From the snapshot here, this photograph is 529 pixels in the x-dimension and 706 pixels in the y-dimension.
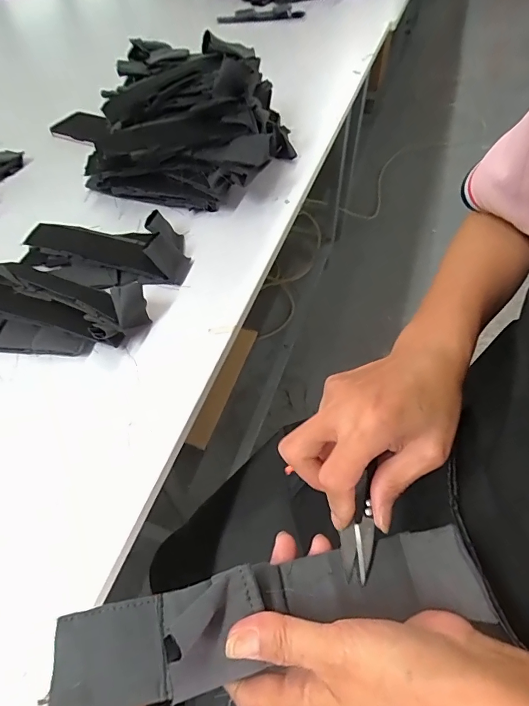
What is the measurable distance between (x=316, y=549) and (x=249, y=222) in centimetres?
44.6

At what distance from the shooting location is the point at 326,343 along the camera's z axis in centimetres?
154.3

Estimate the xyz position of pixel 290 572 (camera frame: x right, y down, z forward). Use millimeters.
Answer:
(15, 122, 235)

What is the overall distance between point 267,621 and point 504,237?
300 millimetres

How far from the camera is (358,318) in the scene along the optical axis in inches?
62.52

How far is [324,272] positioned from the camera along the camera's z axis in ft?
5.066

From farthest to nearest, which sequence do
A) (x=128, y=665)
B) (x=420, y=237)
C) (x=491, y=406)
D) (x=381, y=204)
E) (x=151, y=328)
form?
(x=381, y=204)
(x=420, y=237)
(x=151, y=328)
(x=491, y=406)
(x=128, y=665)

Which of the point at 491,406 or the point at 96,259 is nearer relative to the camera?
the point at 491,406

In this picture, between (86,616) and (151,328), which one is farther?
(151,328)

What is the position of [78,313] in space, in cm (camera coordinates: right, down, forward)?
(-19.4, -4.1, 43.9)

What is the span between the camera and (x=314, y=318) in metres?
1.534

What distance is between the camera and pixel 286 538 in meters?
0.250

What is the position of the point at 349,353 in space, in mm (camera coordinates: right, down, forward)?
(316, 0, 1566)

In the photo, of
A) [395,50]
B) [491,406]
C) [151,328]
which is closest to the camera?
[491,406]

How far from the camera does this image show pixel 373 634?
7.28 inches

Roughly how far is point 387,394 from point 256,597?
4.96 inches

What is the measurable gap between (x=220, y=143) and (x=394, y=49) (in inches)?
88.26

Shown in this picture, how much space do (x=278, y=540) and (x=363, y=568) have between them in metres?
0.051

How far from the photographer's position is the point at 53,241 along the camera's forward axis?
52.8 cm

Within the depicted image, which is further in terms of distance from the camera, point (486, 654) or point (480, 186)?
point (480, 186)

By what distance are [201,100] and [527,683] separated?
603mm

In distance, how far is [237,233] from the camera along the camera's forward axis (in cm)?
56.3

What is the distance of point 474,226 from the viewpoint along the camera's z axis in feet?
1.100
